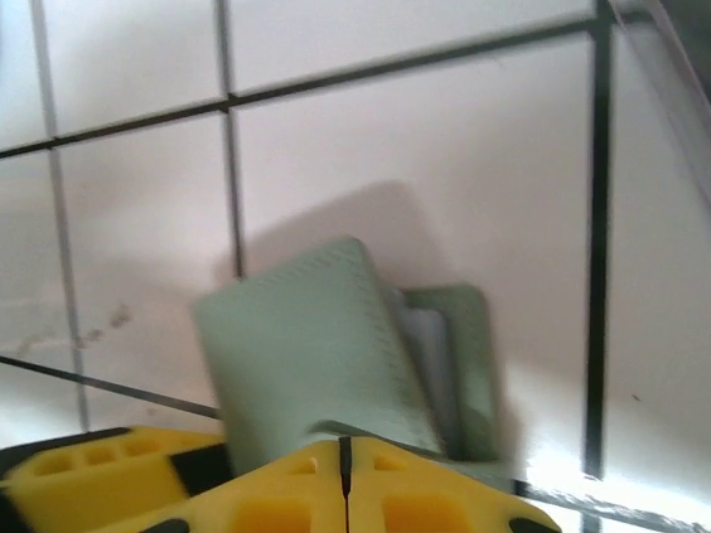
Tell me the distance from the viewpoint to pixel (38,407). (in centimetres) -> 23.2 cm
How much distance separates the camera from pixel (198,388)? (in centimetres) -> 17.0 cm
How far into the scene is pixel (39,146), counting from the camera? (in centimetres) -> 20.5 cm
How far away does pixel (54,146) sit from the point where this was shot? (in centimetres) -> 19.9 cm
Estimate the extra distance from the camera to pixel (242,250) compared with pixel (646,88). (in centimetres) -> 5.7 cm
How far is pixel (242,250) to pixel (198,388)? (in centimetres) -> 5.5 cm
